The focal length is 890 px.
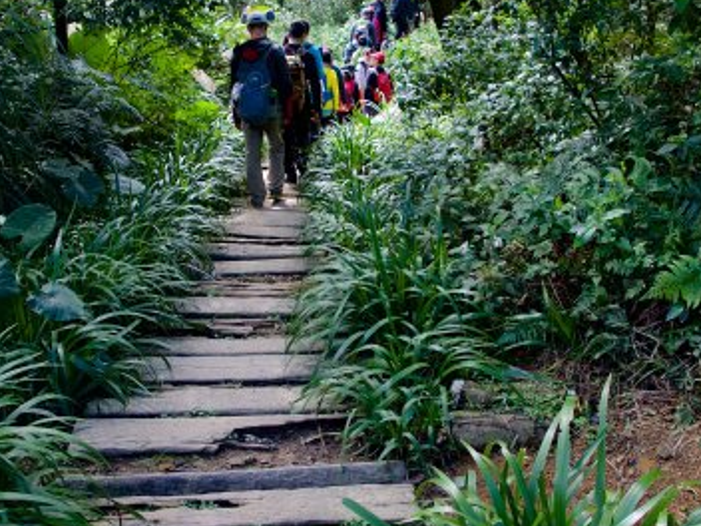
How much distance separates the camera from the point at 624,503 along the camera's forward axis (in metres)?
2.96

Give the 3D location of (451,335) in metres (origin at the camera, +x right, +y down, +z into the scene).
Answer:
(0.55, 0.40, 4.97)

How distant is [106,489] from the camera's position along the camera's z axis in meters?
3.73

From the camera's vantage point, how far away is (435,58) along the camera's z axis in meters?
9.23

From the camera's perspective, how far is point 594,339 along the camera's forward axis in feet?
15.5

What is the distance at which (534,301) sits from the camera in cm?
517

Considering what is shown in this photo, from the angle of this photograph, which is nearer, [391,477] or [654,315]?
[391,477]

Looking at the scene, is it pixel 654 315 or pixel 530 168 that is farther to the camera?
pixel 530 168

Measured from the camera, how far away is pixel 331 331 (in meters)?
5.02

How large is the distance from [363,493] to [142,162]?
4631 mm

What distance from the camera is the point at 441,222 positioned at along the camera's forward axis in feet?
18.8

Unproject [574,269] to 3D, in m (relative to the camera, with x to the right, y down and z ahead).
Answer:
(1.25, 0.04, 5.05)

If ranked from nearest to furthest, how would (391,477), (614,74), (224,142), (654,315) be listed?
(391,477), (654,315), (614,74), (224,142)

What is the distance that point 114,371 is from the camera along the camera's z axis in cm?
469

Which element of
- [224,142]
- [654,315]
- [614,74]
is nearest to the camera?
[654,315]

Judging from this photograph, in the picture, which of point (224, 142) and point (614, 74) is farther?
point (224, 142)

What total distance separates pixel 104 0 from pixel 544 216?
15.9 ft

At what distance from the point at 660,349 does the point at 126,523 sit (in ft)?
9.30

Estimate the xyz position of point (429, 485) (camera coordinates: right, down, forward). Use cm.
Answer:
(35, 98, 397)

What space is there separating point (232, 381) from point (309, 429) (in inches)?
26.5

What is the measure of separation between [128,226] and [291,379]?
1944 millimetres

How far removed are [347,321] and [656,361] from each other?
166cm

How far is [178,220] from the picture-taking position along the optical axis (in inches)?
266
